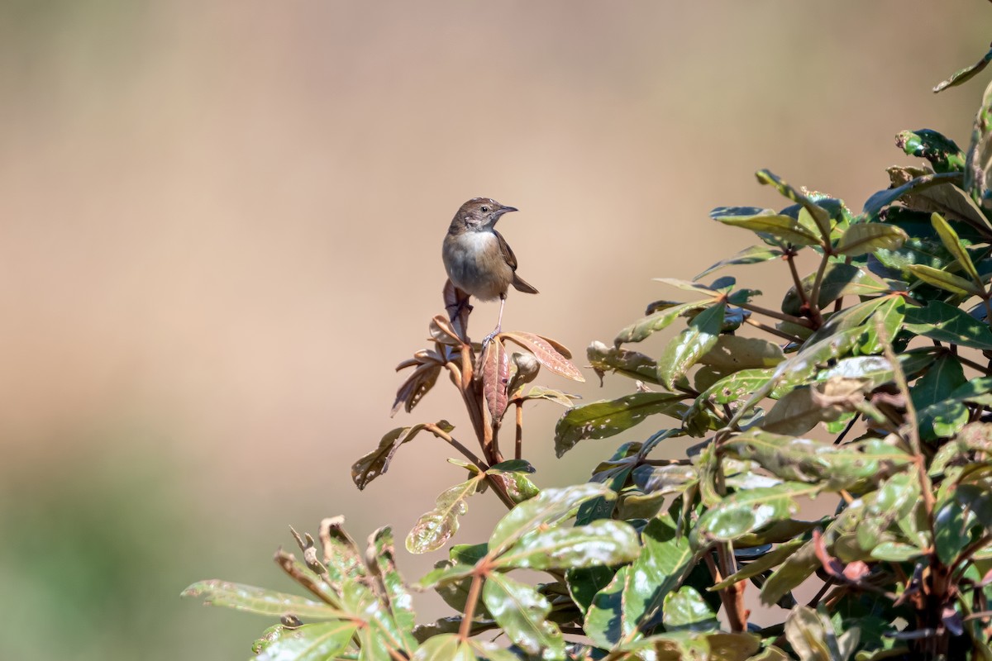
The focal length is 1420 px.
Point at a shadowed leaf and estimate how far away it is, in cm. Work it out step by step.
Position in the image: (386, 453)
Opposite edges: (352, 478), (445, 420)
Size in the image = sqrt((445 - 352)**2 + (478 - 420)**2) = 110 px
True size ~ 8.9 cm
Depth = focal length * true size / size in the image = 1420 * 8.9 / 110 = 114.9 cm
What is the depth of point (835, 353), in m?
0.876
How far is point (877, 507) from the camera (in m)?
0.781
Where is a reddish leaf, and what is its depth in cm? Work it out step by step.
Position in the image: (495, 378)
Opposite edges: (496, 338), (496, 419)
Size in the image = 419 - 338 = 81 px
True size ~ 6.4 cm
Depth = focal length * true size / size in the image = 1420 * 6.4 / 81 = 112.2 cm
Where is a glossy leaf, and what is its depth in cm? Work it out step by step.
Position in the image: (259, 600)
Opposite edges: (183, 590), (344, 614)
Size in the image = sqrt((344 - 183)**2 + (614 - 590)**2) = 163 px
True size ~ 9.5 cm
Depth = focal length * true size / size in the image = 1420 * 9.5 / 163 = 82.8 cm
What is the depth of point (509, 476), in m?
1.071
